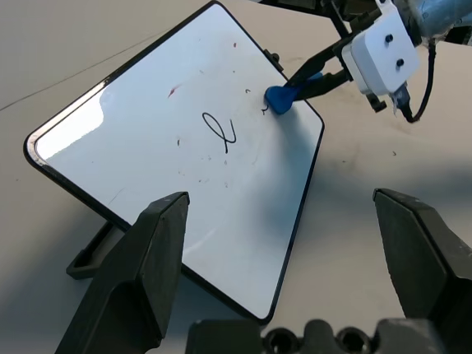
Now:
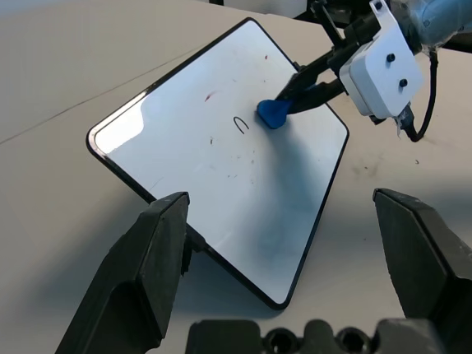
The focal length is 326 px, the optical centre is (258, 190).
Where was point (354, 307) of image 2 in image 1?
[342, 314]
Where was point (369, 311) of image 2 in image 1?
[357, 318]
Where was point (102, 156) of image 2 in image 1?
[45, 167]
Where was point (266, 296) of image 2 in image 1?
[246, 312]
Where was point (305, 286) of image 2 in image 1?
[288, 294]
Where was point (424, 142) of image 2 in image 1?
[400, 132]
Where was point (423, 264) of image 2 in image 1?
on the gripper
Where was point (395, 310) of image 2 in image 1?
[383, 315]
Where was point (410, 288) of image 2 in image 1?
on the gripper
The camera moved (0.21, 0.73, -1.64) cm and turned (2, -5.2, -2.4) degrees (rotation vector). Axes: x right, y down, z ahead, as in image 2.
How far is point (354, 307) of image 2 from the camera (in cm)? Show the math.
In image 1: (342, 314)
Lens distortion: small
Without the rotation = (342, 314) rotated by (-2, 5.2, 2.4) degrees = (370, 335)
Disparity in y = 335 - 307 = 28 px
Pixels from centre = 335 - 190 = 145 px
Depth = (focal length × move down - pixels from centre × move ahead) / disparity = (326 × 0.73 - 145 × (-1.64)) / 28 = (237.98 - (-237.8)) / 28 = 475.78 / 28 = 17.0 cm
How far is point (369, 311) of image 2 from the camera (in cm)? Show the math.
In image 1: (357, 318)
Lens distortion: small
Without the rotation = (357, 318) rotated by (-2, 5.2, 2.4) degrees = (386, 341)
Disparity in y = 341 - 311 = 30 px
Pixels from centre = 341 - 190 = 151 px
Depth = (focal length × move down - pixels from centre × move ahead) / disparity = (326 × 0.73 - 151 × (-1.64)) / 30 = (237.98 - (-247.64)) / 30 = 485.62 / 30 = 16.2 cm
